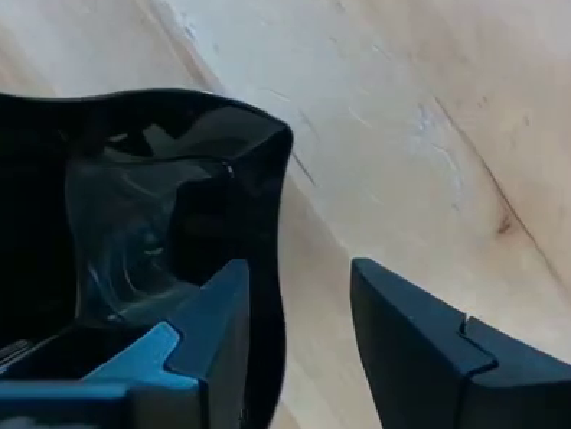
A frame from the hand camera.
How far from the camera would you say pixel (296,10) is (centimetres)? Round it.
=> approximately 13 cm
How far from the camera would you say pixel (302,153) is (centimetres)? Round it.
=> approximately 13 cm
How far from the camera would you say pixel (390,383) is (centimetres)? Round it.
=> approximately 8 cm
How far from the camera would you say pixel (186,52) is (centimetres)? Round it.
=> approximately 13 cm
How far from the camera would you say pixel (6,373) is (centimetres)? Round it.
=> approximately 12 cm
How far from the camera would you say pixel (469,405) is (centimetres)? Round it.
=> approximately 6 cm
